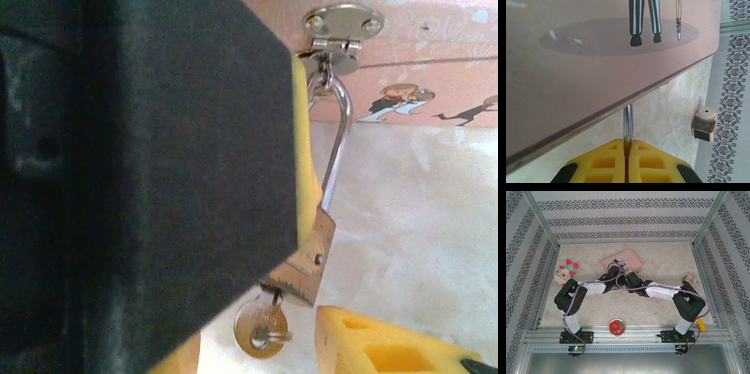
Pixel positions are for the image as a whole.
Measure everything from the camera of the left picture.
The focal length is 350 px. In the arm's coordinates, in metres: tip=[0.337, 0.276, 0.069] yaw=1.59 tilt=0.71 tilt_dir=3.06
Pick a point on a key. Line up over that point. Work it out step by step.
Key: at (258, 332)
Spot straight below the gripper: (258, 323)
Gap right in the picture ≈ -0.001 m
Gap up in the picture ≈ -0.002 m
Picture right, in the arm's axes = (cos(yaw), sin(yaw)) = (cos(1.59), sin(1.59)) = (-0.019, 1.000)
Picture up, in the arm's axes = (-sin(yaw), cos(yaw)) = (-1.000, -0.019)
Move = gap right * picture right + gap up * picture up = -0.001 * (-0.019, 1.000) + (-0.002) * (-1.000, -0.019) = (0.002, -0.001) m
Goal = tip + move = (0.337, 0.276) + (0.002, -0.001) = (0.339, 0.275) m
Distance to move = sqrt(0.002^2 + (-0.001)^2) = 0.002 m
Already lined up (within 0.02 m)? 0.002 < 0.02, so yes
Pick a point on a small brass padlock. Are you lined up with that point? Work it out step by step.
Small brass padlock: at (314, 257)
Spot straight below the gripper: (258, 323)
Gap right in the picture ≈ 0.014 m
Gap up in the picture ≈ 0.017 m
Picture right, in the arm's axes = (cos(yaw), sin(yaw)) = (cos(1.59), sin(1.59)) = (-0.019, 1.000)
Picture up, in the arm's axes = (-sin(yaw), cos(yaw)) = (-1.000, -0.019)
Move = gap right * picture right + gap up * picture up = 0.014 * (-0.019, 1.000) + 0.017 * (-1.000, -0.019) = (-0.017, 0.014) m
Goal = tip + move = (0.337, 0.276) + (-0.017, 0.014) = (0.320, 0.290) m
Distance to move = sqrt((-0.017)^2 + 0.014^2) = 0.022 m
Lined up (within 0.02 m)? 0.022 >= 0.02, so no
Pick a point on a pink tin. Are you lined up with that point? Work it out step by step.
Pink tin: at (434, 70)
Spot straight below the gripper: (258, 323)
Gap right in the picture ≈ 0.063 m
Gap up in the picture ≈ 0.081 m
Picture right, in the arm's axes = (cos(yaw), sin(yaw)) = (cos(1.59), sin(1.59)) = (-0.019, 1.000)
Picture up, in the arm's axes = (-sin(yaw), cos(yaw)) = (-1.000, -0.019)
Move = gap right * picture right + gap up * picture up = 0.063 * (-0.019, 1.000) + 0.081 * (-1.000, -0.019) = (-0.082, 0.061) m
Goal = tip + move = (0.337, 0.276) + (-0.082, 0.061) = (0.255, 0.337) m
Distance to move = sqrt((-0.082)^2 + 0.061^2) = 0.102 m
Lined up (within 0.02 m)? 0.102 >= 0.02, so no
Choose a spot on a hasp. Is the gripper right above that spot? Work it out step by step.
Hasp: at (338, 24)
Spot straight below the gripper: (258, 323)
Gap right in the picture ≈ 0.020 m
Gap up in the picture ≈ 0.078 m
Picture right, in the arm's axes = (cos(yaw), sin(yaw)) = (cos(1.59), sin(1.59)) = (-0.019, 1.000)
Picture up, in the arm's axes = (-sin(yaw), cos(yaw)) = (-1.000, -0.019)
Move = gap right * picture right + gap up * picture up = 0.020 * (-0.019, 1.000) + 0.078 * (-1.000, -0.019) = (-0.078, 0.019) m
Goal = tip + move = (0.337, 0.276) + (-0.078, 0.019) = (0.259, 0.295) m
Distance to move = sqrt((-0.078)^2 + 0.019^2) = 0.080 m
Lined up (within 0.02 m)? 0.080 >= 0.02, so no
